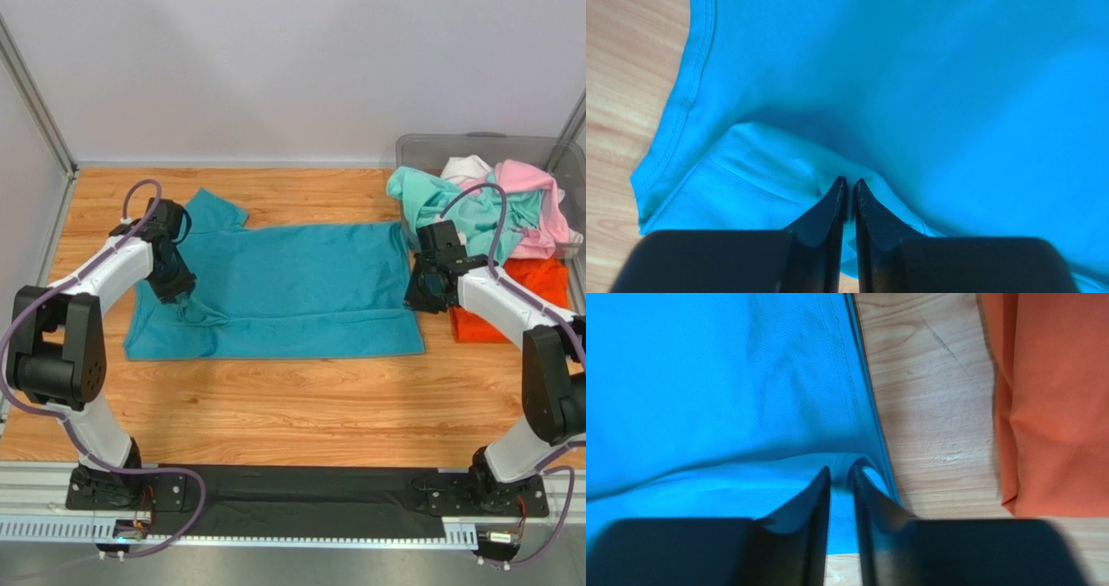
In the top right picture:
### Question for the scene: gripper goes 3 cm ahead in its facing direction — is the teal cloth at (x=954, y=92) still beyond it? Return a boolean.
true

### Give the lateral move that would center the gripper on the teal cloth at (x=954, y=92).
right: 6.9 cm

